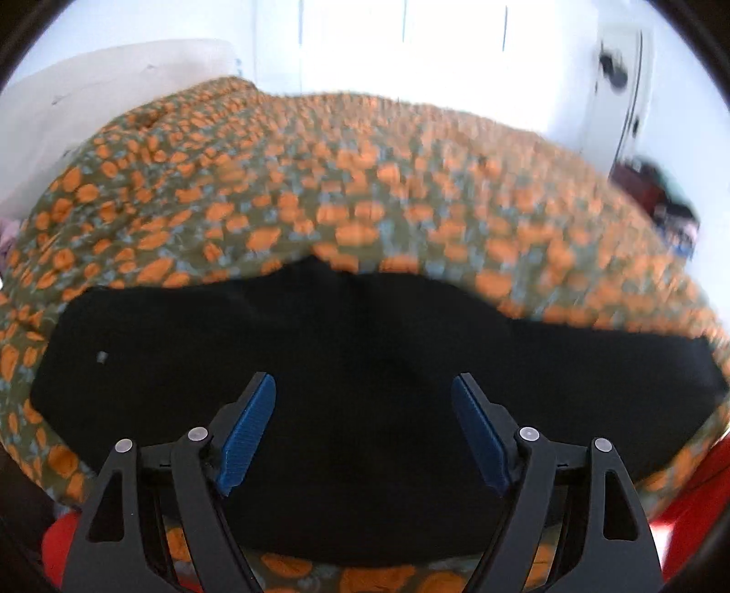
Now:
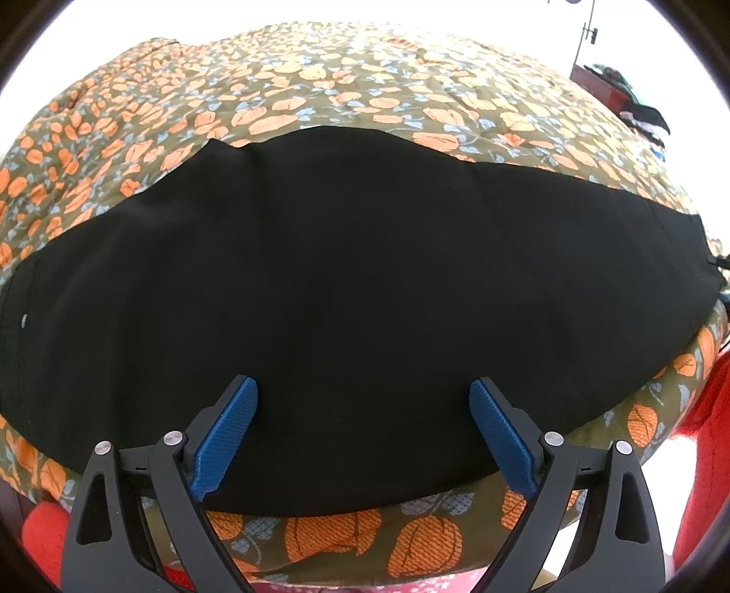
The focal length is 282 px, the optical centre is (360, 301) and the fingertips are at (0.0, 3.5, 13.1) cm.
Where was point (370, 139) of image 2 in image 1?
[448, 296]
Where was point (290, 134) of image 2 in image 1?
[383, 272]
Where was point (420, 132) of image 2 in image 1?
[481, 272]
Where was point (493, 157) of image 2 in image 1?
[534, 309]
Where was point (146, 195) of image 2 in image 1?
[246, 286]
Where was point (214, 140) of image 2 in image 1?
[314, 254]
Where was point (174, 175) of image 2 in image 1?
[274, 275]
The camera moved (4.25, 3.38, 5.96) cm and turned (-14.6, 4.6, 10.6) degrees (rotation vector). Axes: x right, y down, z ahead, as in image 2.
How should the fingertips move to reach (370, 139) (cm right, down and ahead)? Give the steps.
In image 1: (448, 296)
Lens distortion: too large to triangulate
Depth ≈ 17.4 cm
Right of the camera ≈ 0.7 cm
Down from the camera ≈ -11.4 cm
From the fingertips = (right, down, depth) - fingertips = (0.7, -11.4, 17.4) - (0.0, 3.5, 13.1) = (0.7, -14.9, 4.3) cm
Between the fingers? no
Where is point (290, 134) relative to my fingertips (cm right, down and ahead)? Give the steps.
In image 1: (383, 272)
Lens distortion: too large to triangulate
Depth ≈ 18.3 cm
Right of the camera ≈ -5.3 cm
Down from the camera ≈ -12.8 cm
From the fingertips = (right, down, depth) - fingertips = (-5.3, -12.8, 18.3) - (0.0, 3.5, 13.1) = (-5.3, -16.3, 5.2) cm
Between the fingers? no
